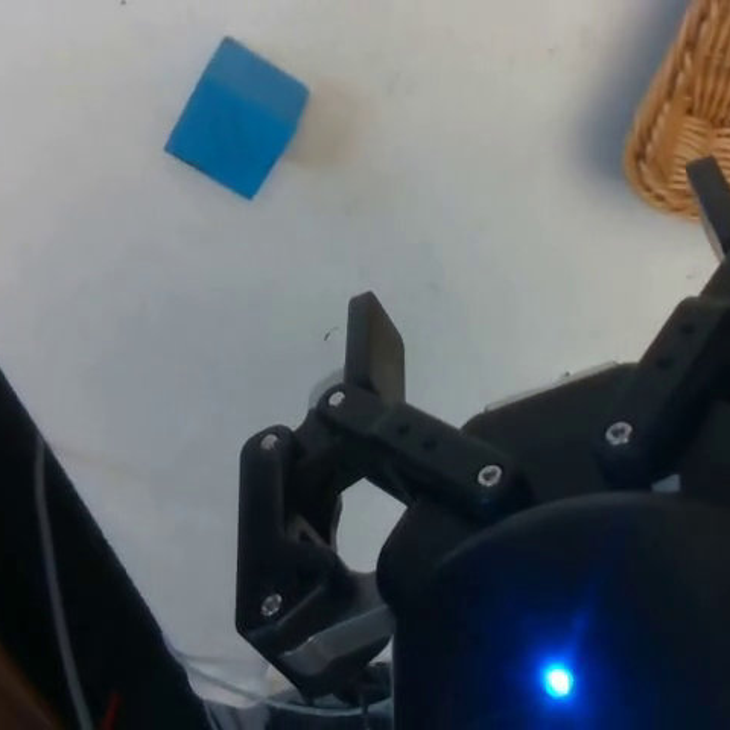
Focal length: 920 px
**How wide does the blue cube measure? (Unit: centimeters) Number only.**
4.9

